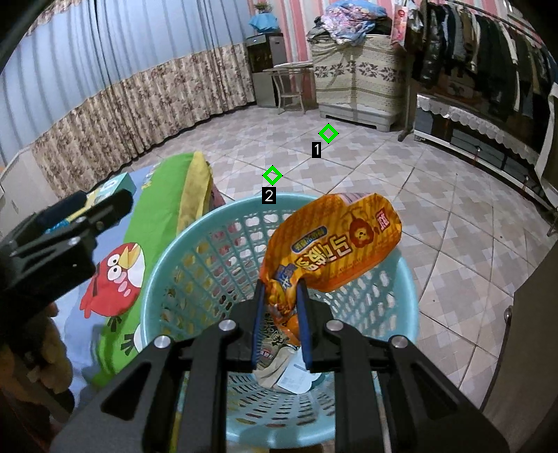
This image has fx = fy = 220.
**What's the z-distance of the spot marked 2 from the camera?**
124cm, roughly.

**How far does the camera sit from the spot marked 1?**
The camera is 159cm from the spot marked 1.

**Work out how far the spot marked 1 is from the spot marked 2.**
Estimated: 72cm.

